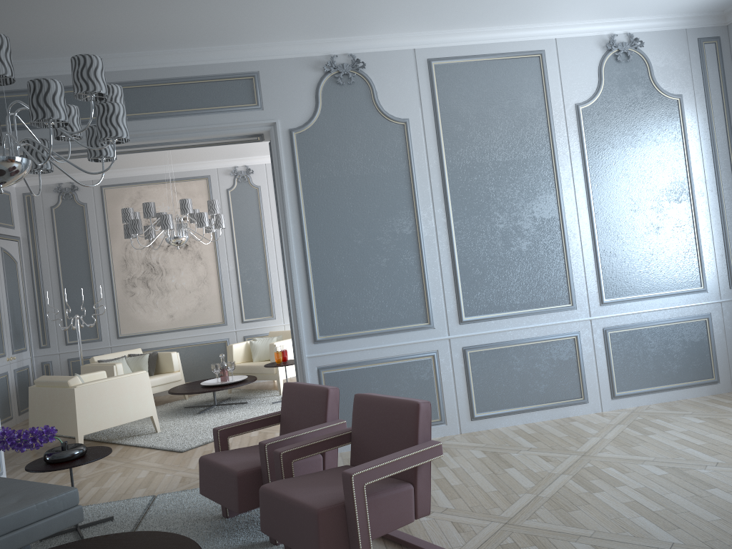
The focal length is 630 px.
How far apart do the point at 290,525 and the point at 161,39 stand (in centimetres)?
299

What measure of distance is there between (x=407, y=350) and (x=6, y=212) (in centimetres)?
530

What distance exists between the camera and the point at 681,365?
454cm

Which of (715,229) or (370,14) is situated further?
(715,229)

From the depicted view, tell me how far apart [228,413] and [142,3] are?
3792 millimetres

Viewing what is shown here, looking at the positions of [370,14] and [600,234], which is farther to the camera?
[600,234]

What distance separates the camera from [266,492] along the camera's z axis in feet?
8.21

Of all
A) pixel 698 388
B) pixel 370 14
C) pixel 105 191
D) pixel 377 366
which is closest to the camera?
pixel 370 14

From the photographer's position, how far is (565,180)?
4.47 m

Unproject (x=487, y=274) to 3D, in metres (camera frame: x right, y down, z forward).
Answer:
(0.84, 0.08, 4.38)

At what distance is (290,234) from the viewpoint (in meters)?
4.21

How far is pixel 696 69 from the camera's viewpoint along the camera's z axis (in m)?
4.62

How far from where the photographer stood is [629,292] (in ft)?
14.8

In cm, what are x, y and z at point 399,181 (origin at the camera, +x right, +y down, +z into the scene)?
(23, -56, 432)

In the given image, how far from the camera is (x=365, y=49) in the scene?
4.32 metres

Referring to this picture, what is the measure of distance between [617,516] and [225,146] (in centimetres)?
558

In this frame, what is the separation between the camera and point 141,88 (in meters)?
4.13

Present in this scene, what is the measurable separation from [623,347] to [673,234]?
0.89 m

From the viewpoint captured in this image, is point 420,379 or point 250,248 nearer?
point 420,379

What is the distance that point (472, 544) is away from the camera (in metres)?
2.62

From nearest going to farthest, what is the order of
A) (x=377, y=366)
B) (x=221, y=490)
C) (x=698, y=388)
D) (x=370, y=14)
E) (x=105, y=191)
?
(x=221, y=490)
(x=370, y=14)
(x=377, y=366)
(x=698, y=388)
(x=105, y=191)

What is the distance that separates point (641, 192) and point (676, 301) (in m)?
0.82

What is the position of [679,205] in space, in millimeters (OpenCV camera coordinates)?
(2263, -418, 4575)
